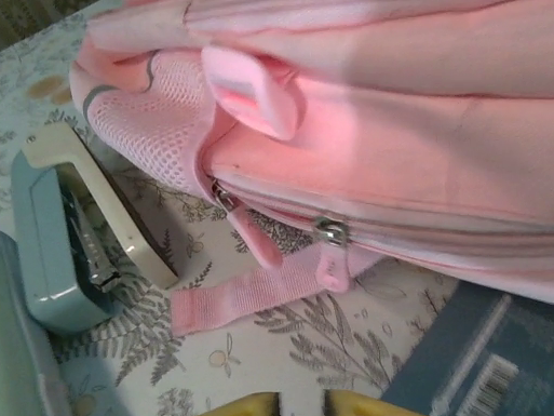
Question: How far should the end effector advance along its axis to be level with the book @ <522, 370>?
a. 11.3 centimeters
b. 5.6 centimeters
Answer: b.

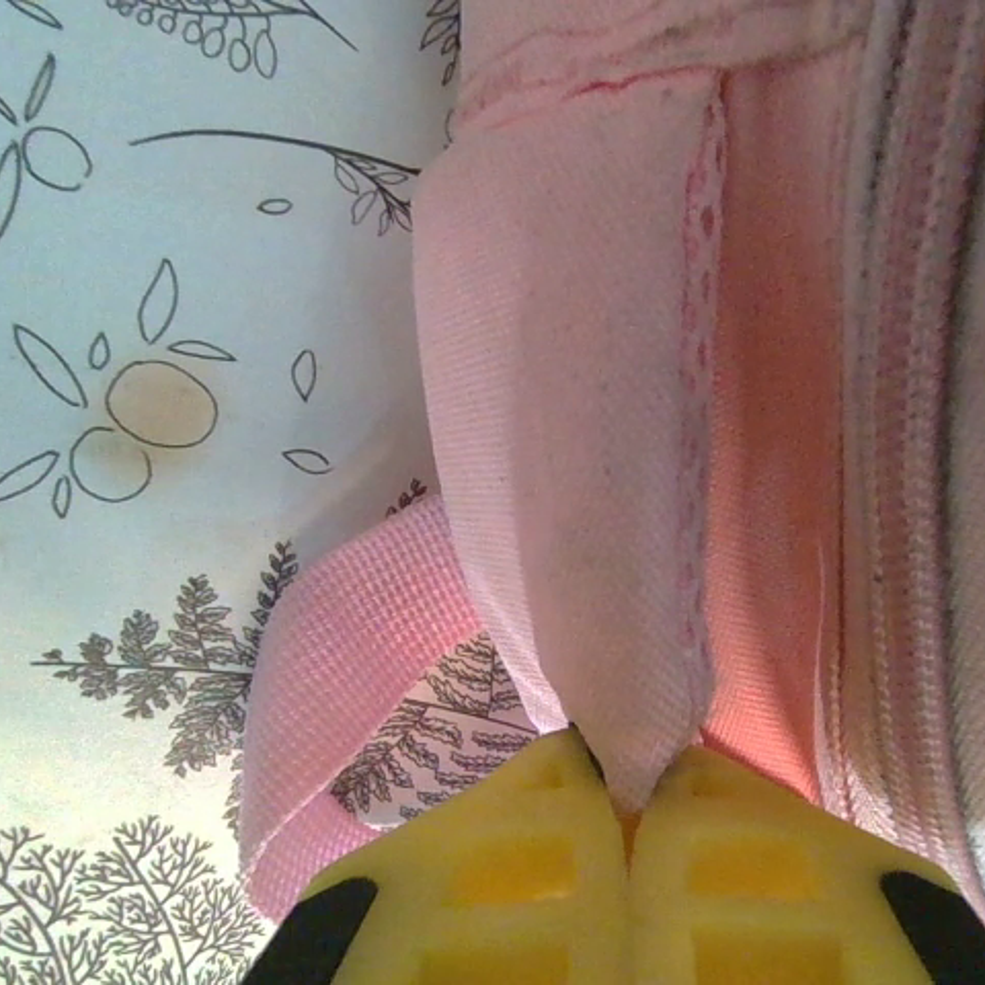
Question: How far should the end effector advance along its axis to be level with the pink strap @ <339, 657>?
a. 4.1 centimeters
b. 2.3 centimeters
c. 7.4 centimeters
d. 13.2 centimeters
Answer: b.

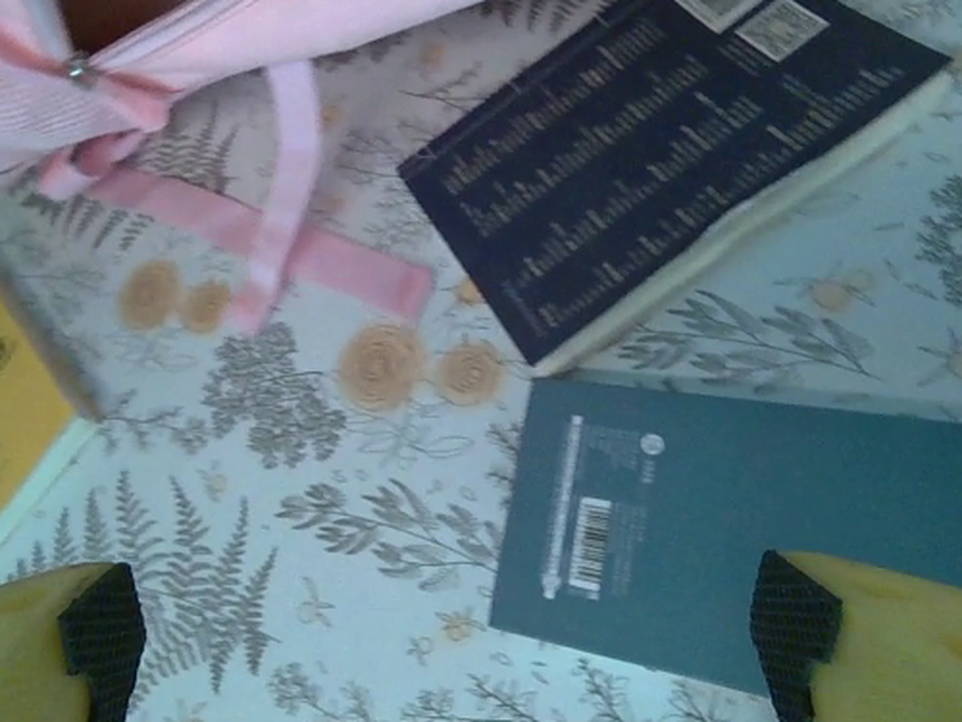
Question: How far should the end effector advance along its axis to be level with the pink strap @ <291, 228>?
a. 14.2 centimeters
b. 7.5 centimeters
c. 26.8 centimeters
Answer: c.

